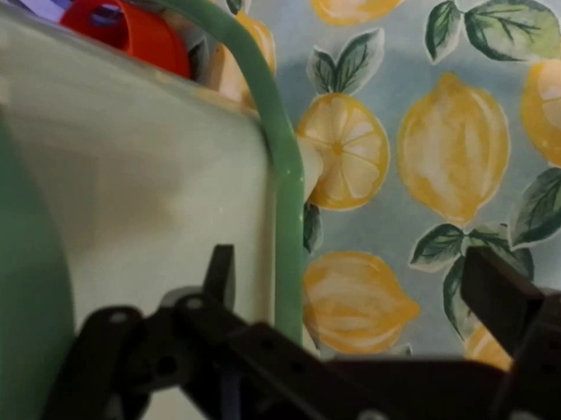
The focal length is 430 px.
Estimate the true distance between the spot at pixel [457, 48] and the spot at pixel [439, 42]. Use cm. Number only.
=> 1.2
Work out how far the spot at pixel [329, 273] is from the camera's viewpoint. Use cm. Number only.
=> 29.8
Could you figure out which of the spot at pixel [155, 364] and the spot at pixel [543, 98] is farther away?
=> spot at pixel [543, 98]
